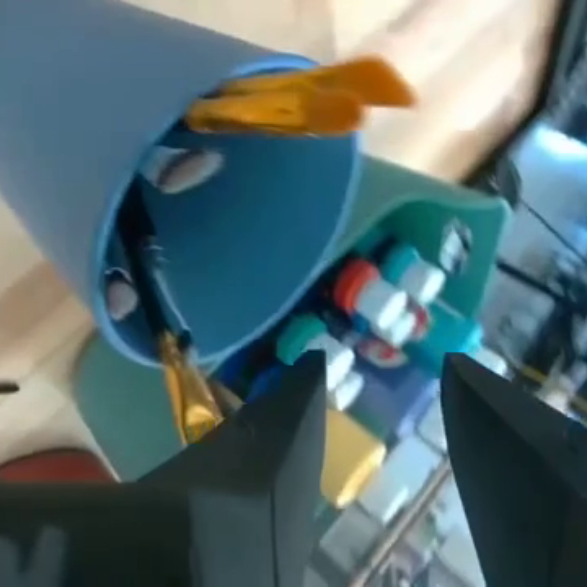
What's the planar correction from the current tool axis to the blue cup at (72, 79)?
left: 0.071m, up: 0.060m
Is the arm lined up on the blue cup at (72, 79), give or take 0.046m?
no
